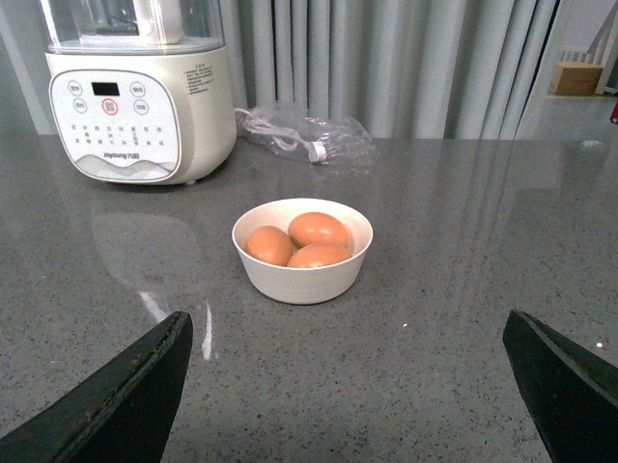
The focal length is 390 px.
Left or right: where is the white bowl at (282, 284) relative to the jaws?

left

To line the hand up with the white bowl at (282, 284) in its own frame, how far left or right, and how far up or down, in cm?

left 3.0 cm and down 11.0 cm

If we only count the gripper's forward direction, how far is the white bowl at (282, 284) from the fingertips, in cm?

16.1 cm

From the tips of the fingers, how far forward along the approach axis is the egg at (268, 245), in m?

0.194 m

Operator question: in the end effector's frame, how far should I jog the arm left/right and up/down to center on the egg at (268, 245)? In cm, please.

left 4.2 cm and down 9.5 cm

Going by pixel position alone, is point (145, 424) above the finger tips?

no

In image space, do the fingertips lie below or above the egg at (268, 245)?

below

